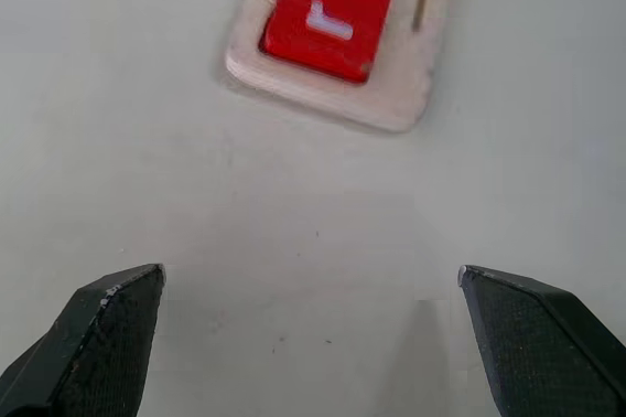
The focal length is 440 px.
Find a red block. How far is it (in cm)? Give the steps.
Pixel: (325, 25)
Edge pixels: (276, 5), (378, 38)
Size in pixels = sqrt((378 - 276)^2 + (38 - 5)^2) = 107 px
Real size: about 3.0 cm
Distance from the camera = focal length * real size / size in pixels = 440 * 3.0 / 107 = 12.3 cm
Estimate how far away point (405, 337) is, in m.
0.111
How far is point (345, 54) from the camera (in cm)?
12.0
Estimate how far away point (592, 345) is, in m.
0.063
